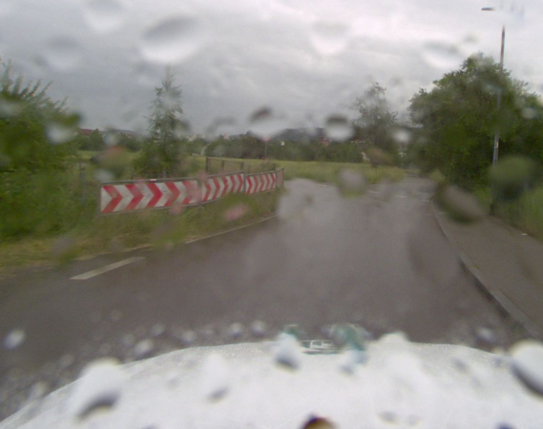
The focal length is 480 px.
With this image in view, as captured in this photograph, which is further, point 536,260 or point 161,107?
point 161,107

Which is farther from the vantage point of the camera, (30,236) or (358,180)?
(358,180)

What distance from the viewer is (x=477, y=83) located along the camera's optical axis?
19.7m

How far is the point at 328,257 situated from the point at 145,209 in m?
4.27

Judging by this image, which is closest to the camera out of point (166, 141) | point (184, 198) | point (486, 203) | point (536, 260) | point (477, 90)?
point (536, 260)

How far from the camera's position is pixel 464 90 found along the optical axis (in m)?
19.8

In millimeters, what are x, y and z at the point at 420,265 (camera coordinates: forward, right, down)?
(7192, 2317, 752)

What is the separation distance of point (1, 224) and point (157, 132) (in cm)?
1498

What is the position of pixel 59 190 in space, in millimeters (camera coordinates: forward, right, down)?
(9811, -4103, -516)

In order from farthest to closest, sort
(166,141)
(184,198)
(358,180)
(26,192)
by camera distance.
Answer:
(358,180) → (166,141) → (184,198) → (26,192)

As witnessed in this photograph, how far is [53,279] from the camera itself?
960 centimetres

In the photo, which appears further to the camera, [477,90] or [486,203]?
[477,90]

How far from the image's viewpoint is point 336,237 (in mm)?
10068

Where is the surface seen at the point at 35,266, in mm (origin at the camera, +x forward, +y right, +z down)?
(7735, -3517, 732)

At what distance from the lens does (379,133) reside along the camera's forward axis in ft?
171

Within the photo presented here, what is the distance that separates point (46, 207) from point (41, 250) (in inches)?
67.3

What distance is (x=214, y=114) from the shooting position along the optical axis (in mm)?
10783

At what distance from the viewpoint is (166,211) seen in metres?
12.2

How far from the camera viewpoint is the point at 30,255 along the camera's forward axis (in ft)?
26.5

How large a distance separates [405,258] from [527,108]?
41.2 feet

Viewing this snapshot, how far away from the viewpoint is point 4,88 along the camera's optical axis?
25.2m

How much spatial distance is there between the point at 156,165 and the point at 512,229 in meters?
17.0

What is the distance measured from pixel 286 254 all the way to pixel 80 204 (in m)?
4.57
